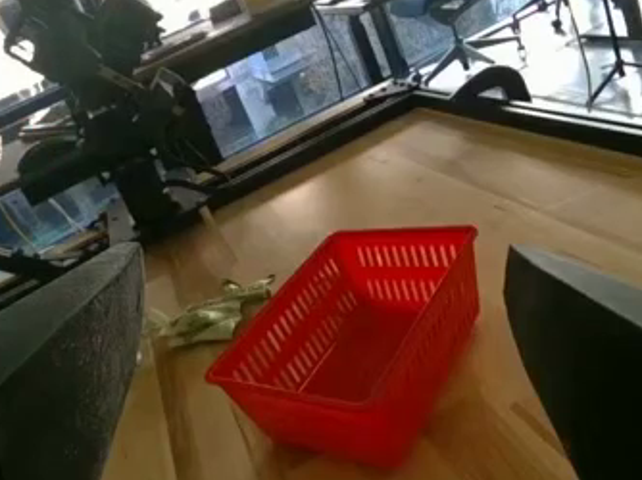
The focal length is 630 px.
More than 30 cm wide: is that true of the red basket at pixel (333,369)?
no
